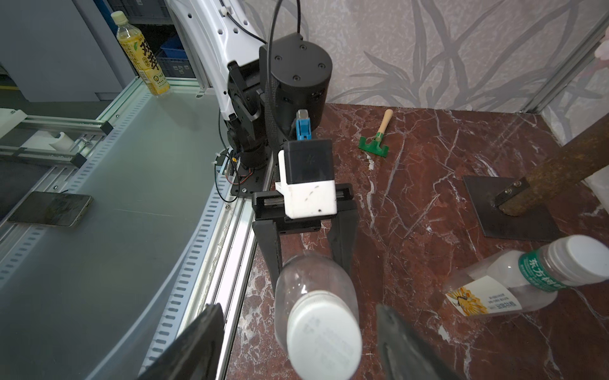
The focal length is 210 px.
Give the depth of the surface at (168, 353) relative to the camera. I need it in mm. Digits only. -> 66
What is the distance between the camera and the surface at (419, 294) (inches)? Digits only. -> 14.9
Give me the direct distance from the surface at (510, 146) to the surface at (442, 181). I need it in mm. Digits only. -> 225
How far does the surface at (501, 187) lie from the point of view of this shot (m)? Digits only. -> 0.477
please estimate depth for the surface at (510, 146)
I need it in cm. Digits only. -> 54.0
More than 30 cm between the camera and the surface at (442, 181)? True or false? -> True
